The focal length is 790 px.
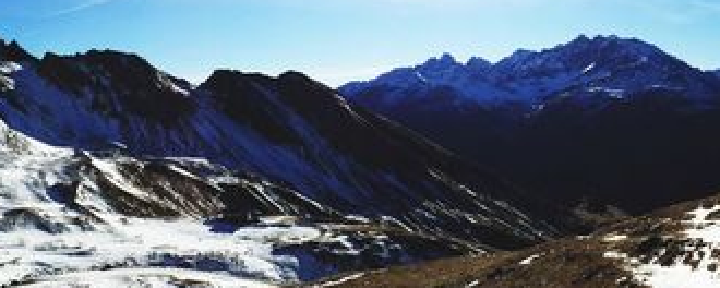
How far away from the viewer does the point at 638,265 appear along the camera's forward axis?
100 feet

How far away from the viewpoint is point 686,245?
2946 cm

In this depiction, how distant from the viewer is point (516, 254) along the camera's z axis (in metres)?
51.5

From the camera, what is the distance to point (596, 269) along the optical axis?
32259 millimetres

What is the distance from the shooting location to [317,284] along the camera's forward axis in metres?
66.9

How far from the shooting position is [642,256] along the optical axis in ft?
103

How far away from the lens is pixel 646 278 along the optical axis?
28.3 m

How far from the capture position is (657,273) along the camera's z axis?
93.1 feet

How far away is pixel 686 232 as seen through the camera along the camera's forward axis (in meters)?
31.4
